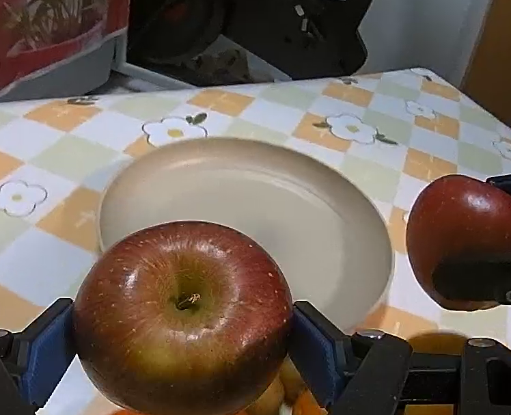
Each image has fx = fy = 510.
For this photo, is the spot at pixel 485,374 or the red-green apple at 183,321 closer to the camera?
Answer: The spot at pixel 485,374
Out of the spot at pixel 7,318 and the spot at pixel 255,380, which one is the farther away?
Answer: The spot at pixel 7,318
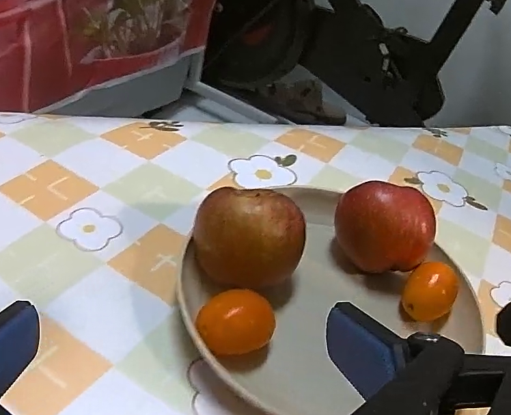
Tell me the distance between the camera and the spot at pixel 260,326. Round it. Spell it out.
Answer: Twenty-six centimetres
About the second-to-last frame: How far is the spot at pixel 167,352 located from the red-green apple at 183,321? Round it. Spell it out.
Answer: One centimetre
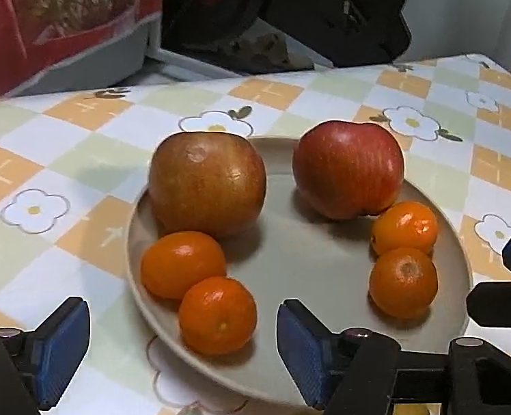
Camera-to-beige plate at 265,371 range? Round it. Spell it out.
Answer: Twenty-four centimetres
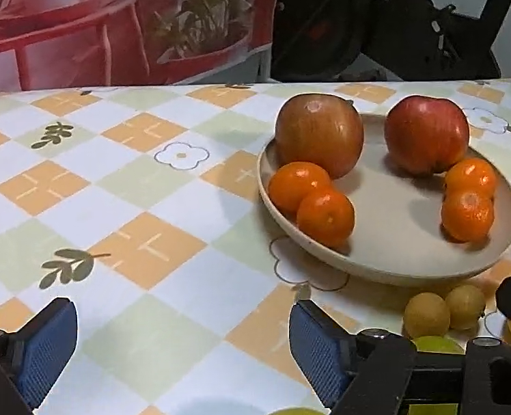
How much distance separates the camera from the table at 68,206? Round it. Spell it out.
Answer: Thirty-five centimetres
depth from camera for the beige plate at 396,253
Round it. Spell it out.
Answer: Thirty-two centimetres
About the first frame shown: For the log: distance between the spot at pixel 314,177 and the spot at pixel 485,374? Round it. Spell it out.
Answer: Thirty-two centimetres
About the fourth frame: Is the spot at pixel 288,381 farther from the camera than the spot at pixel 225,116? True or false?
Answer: False
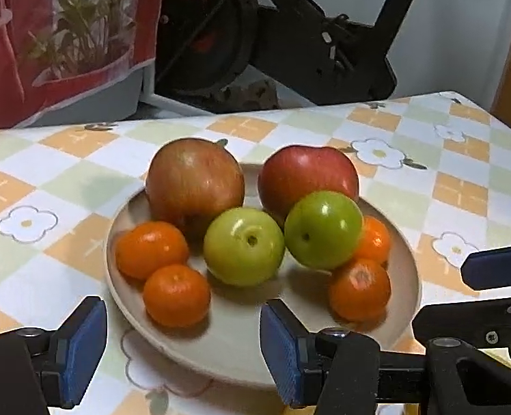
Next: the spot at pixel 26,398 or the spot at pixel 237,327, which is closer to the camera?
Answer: The spot at pixel 26,398
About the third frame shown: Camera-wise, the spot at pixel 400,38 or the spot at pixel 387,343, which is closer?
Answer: The spot at pixel 387,343
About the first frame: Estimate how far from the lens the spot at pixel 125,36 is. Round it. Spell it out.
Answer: One hundred thirty-five centimetres
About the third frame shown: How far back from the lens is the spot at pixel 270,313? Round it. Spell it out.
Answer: Twenty-six centimetres
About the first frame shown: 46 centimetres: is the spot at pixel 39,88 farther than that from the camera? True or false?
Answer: True
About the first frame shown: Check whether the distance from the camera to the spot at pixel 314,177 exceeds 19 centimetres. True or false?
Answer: True
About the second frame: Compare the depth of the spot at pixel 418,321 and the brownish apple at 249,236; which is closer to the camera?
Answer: The brownish apple at 249,236
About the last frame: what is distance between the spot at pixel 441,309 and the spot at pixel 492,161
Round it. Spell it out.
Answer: Thirty-seven centimetres
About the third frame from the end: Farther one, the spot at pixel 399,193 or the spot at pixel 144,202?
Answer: The spot at pixel 399,193
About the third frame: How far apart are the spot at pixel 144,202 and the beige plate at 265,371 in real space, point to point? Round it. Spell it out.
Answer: Twelve centimetres
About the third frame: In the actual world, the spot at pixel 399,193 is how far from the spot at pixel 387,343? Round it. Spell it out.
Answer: Twenty-four centimetres
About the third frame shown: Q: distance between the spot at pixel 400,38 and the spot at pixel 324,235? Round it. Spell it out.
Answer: One hundred five centimetres
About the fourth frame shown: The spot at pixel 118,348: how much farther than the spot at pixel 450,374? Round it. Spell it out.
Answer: Sixteen centimetres
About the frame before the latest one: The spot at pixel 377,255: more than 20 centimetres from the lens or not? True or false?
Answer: True
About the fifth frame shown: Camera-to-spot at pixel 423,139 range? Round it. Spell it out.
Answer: Fifty-three centimetres
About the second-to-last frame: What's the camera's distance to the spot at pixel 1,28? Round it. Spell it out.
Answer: Seventy-four centimetres
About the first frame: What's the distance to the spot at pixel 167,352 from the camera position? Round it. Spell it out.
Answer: Twelve centimetres
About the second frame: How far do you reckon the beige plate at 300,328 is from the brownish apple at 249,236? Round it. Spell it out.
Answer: Seven centimetres
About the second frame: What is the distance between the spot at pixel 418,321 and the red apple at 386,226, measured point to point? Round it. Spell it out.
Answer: Seven centimetres
